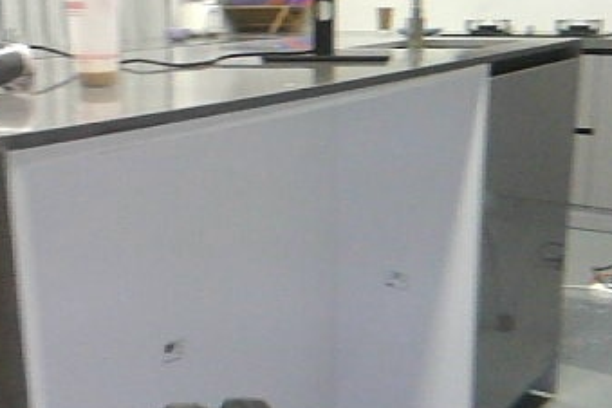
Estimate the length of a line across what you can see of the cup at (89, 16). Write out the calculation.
Actual size: about 7.3 cm
Opposite edges: (67, 16), (120, 16)
Apparent size = 120 - 67 = 53 px
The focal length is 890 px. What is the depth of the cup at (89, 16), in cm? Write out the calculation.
Distance = focal length * actual size / apparent size = 890 * 7.3 / 53 = 122.6 cm
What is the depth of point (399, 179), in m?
1.83
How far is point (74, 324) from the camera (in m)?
1.19
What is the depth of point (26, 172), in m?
0.82
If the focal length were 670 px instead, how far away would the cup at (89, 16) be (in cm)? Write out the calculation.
Distance = focal length * actual size / apparent size = 670 * 7.3 / 53 = 92.3 cm
